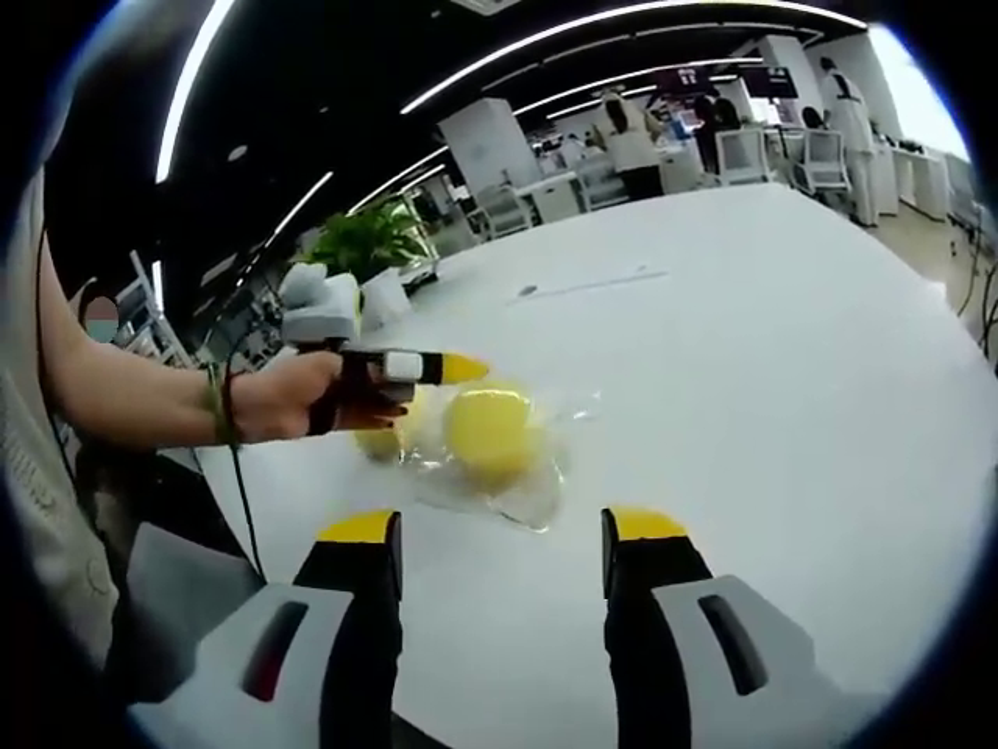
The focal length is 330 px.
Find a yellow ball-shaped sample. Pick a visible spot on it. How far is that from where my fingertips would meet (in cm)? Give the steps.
Where the fingertips would meet: at (528, 503), depth ~ 12.8 cm
Yellow ball-shaped sample: at (490, 429), depth ~ 24.7 cm
Ahead = object depth - fingertip depth = 24.7 - 12.8 = 11.9 cm
Right of the fingertips ~ -1.9 cm
Down from the fingertips ~ -0.9 cm
Straight-line distance = sqrt(ahead**2 + right**2 + down**2) = sqrt(11.9**2 + (-1.9)**2 + (-0.9)**2) = 12.1 cm
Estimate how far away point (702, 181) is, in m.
2.22
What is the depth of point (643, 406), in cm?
26.4
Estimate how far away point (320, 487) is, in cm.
36.5
